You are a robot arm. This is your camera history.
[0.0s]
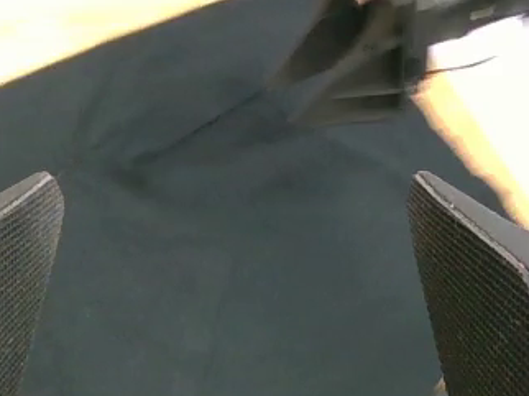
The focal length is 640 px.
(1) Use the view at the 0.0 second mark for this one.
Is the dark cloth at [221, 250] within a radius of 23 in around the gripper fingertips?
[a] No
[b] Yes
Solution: [b]
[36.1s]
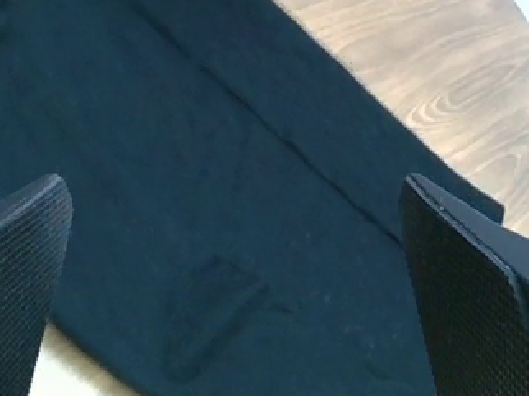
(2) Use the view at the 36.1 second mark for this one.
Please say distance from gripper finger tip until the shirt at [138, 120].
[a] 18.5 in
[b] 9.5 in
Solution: [b]
